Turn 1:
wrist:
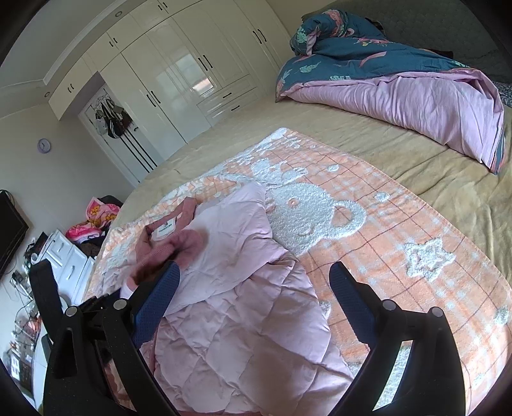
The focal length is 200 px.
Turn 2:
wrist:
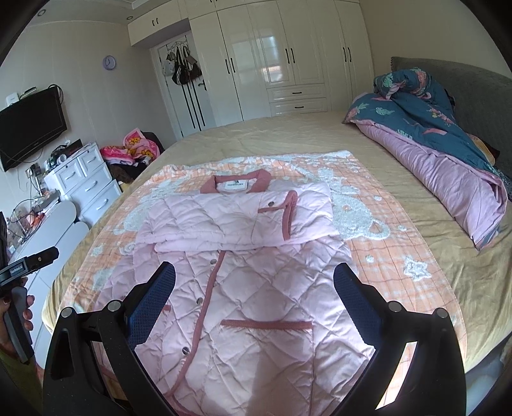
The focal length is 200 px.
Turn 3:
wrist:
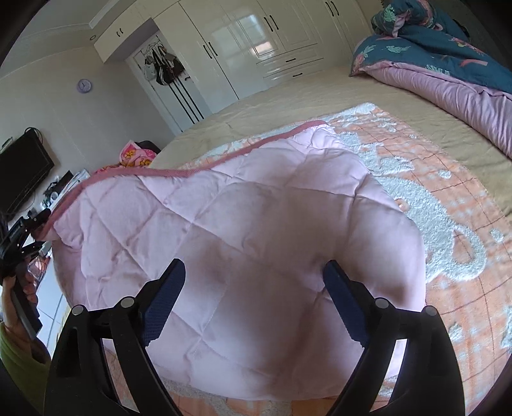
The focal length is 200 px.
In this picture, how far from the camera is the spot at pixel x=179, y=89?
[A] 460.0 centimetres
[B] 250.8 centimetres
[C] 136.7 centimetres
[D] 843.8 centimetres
[B]

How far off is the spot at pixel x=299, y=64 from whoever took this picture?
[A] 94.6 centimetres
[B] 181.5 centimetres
[B]

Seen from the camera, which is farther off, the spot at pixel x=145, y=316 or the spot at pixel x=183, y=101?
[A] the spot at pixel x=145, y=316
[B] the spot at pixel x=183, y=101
[B]

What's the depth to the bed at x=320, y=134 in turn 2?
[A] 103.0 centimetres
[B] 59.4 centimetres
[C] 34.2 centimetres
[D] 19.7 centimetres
[A]

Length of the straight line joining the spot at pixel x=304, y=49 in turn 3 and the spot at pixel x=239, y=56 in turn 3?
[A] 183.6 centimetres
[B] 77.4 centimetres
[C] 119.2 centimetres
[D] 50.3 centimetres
[B]

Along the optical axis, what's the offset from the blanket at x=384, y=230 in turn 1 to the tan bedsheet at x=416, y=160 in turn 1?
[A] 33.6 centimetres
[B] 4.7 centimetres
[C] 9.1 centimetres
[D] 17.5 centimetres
[B]

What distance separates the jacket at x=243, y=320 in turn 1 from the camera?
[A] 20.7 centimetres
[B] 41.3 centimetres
[A]

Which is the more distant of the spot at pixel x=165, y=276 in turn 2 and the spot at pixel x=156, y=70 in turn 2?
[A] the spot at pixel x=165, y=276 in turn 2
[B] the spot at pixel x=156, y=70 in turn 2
[B]

